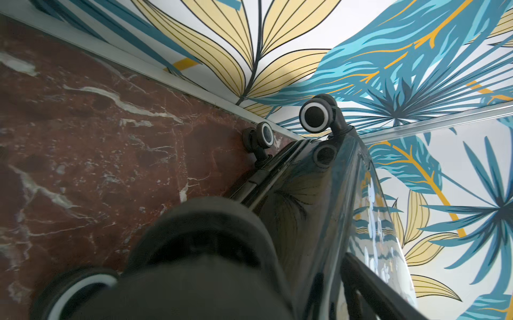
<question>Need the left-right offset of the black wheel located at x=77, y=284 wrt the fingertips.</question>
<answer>14.3cm to the left</answer>
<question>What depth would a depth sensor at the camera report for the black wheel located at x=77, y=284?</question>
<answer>14.3cm</answer>
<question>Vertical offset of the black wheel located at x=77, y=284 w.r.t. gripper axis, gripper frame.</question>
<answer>6.1cm down</answer>
